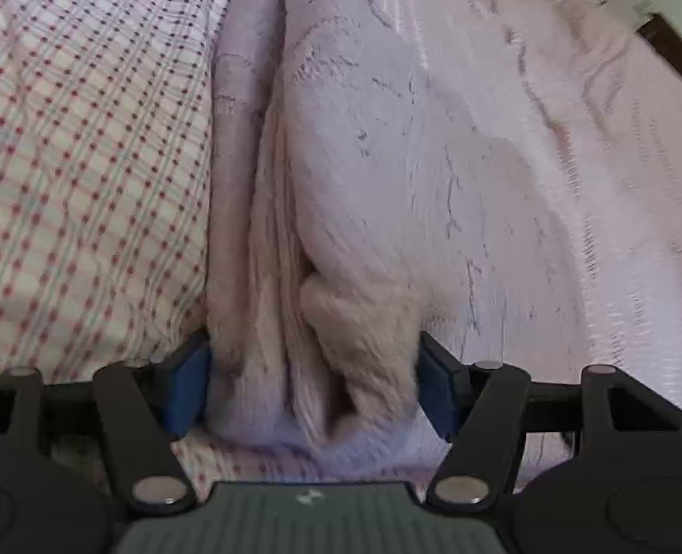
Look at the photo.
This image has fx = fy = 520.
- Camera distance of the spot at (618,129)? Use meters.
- The camera is 1.073 meters from the spot at (618,129).
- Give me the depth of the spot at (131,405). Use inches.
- Approximately 3.2 inches.
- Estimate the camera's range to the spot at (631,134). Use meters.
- Roughly 1.080 meters from the viewpoint.
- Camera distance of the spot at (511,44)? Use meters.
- Close to 0.810 meters.
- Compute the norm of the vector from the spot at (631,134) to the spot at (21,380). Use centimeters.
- It's about 130.9 centimeters.
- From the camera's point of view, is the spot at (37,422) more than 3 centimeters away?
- Yes.
